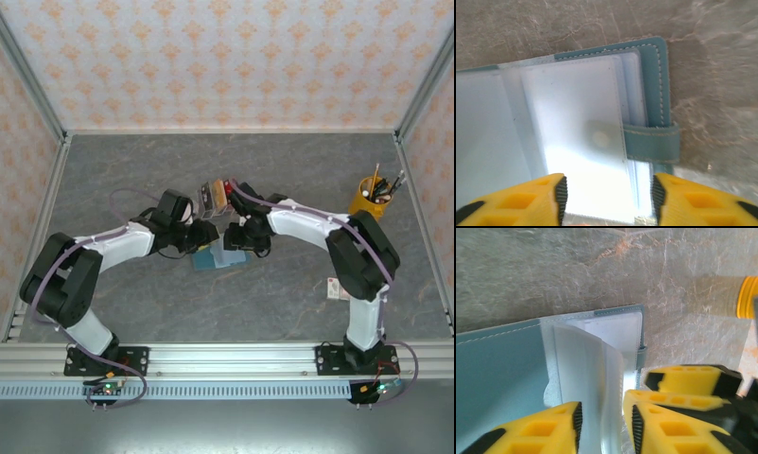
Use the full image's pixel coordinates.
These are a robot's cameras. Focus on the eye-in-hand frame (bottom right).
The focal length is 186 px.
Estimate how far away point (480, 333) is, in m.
0.093
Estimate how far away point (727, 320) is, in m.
0.368
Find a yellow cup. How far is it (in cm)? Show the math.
Position in the image: (748, 296)
Opposite edges: (744, 318), (750, 276)
Size in pixels = √((750 - 744)² + (318 - 276)²) = 42 px
Actual size ≈ 8.7 cm
Distance = focal length · actual size / size in pixels = 186 · 8.7 / 42 = 38.5 cm
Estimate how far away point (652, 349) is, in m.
0.207
